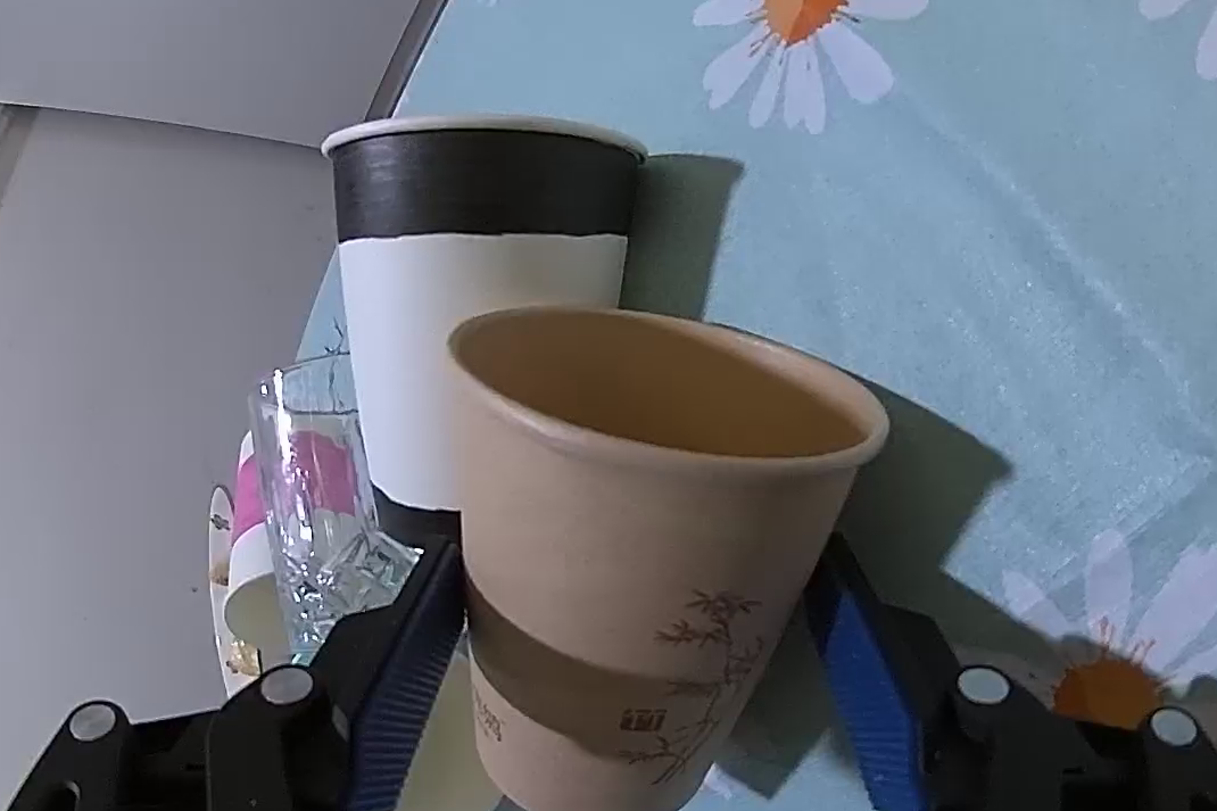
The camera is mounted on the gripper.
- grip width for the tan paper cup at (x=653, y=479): 5 cm.
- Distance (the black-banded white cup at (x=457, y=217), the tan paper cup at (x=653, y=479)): 7 cm.
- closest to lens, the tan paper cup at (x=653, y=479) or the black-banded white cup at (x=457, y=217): The tan paper cup.
